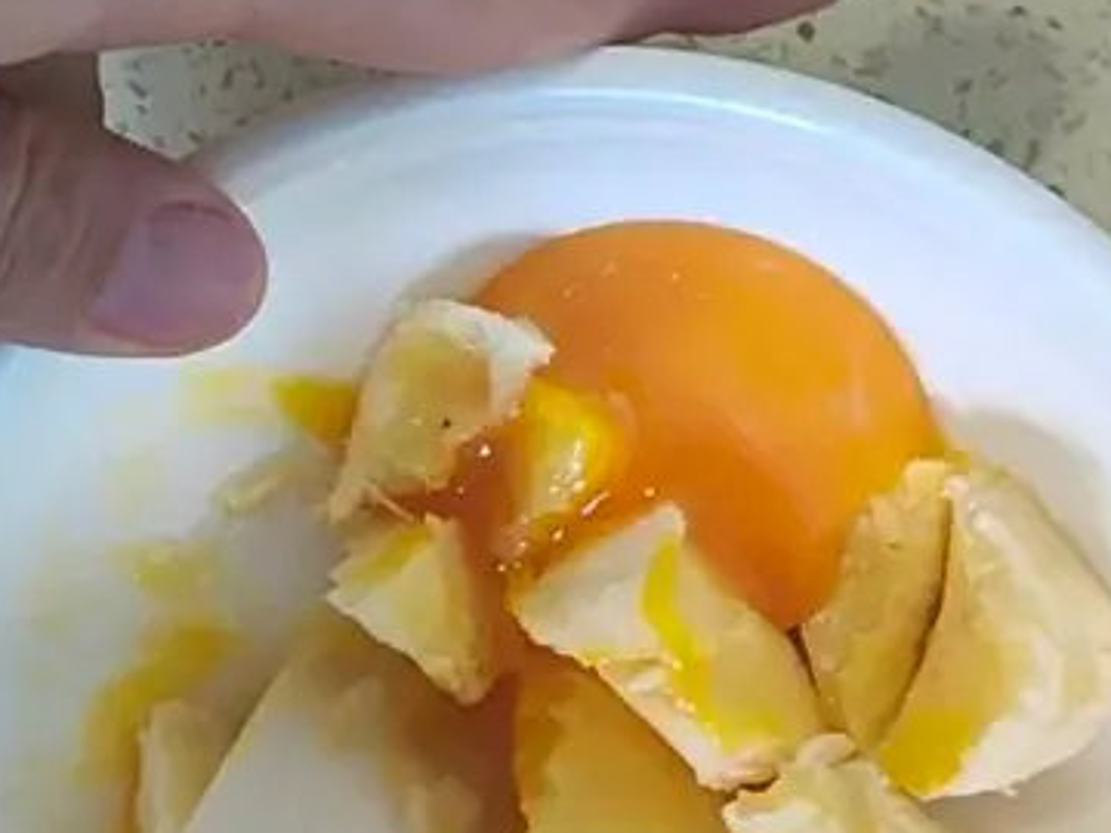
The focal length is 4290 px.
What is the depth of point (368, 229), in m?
0.39
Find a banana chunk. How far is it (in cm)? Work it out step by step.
Position in the image: (1007, 649)
Endpoints: (976, 794), (1038, 495)
Apparent size = sqrt((1038 - 976)^2 + (794 - 495)^2) = 305 px
Real size: about 2.8 cm
Distance = focal length * real size / apparent size = 4290 * 2.8 / 305 = 39.4 cm
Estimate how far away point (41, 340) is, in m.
0.37
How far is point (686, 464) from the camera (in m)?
0.40
